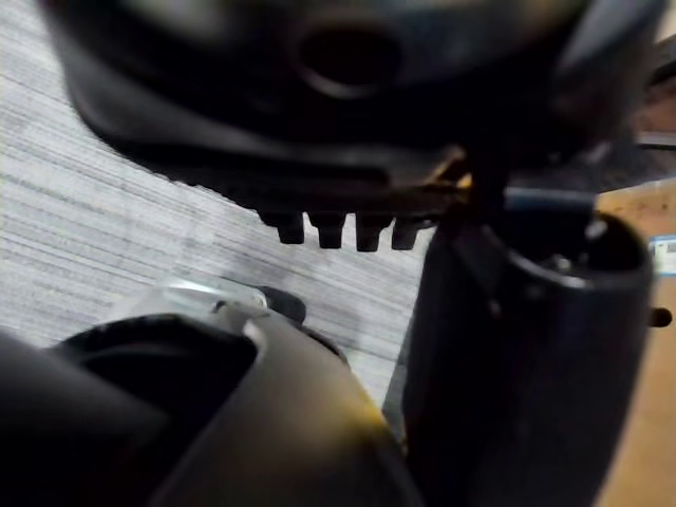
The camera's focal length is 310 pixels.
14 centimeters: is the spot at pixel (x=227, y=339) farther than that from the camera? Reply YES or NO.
NO
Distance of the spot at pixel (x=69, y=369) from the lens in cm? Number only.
6.5
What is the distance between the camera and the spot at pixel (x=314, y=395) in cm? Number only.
8.7
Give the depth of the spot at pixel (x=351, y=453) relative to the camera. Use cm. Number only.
7.5
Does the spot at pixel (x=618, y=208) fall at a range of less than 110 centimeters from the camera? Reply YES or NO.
YES
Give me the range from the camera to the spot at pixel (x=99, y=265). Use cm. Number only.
53.7
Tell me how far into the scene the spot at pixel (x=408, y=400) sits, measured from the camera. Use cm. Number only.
8.8
